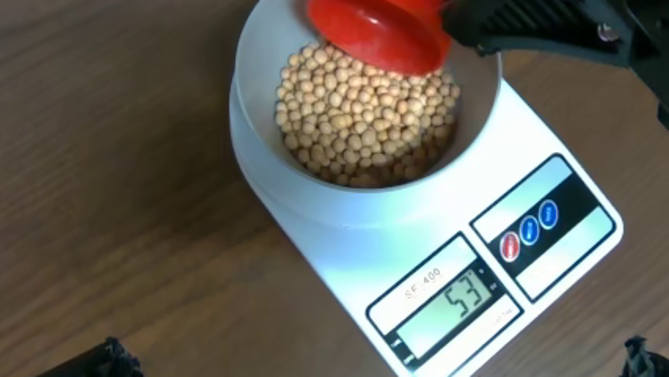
* **camera depth of the display at (446, 302):** 26 cm
* **distance camera to the beans at (366, 115):** 25 cm
* **line length the beans at (366, 115) to the spot at (211, 190):** 11 cm
* **more remote of the spot at (135, 126) and the spot at (498, 333):** the spot at (135, 126)
* **measured distance the display at (446, 302) to the spot at (302, 157):** 11 cm
* **the spot at (134, 95)-the spot at (530, 181) closer to camera:** the spot at (530, 181)
